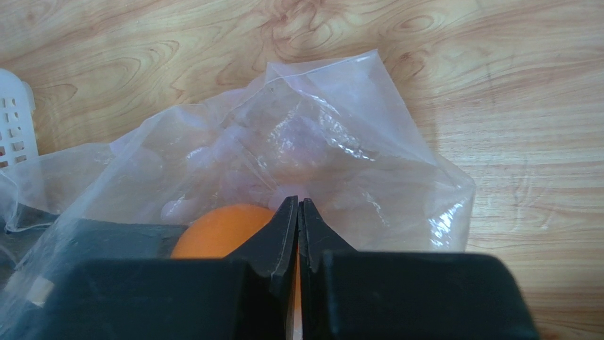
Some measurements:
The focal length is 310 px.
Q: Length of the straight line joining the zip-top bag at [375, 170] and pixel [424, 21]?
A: roughly 3 inches
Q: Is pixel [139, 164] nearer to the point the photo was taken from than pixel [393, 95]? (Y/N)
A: N
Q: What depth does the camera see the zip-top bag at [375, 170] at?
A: roughly 6 inches
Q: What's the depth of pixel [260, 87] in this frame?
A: roughly 7 inches
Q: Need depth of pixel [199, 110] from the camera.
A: roughly 7 inches
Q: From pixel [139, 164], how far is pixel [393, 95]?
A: roughly 7 inches
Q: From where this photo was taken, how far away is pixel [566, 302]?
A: roughly 6 inches
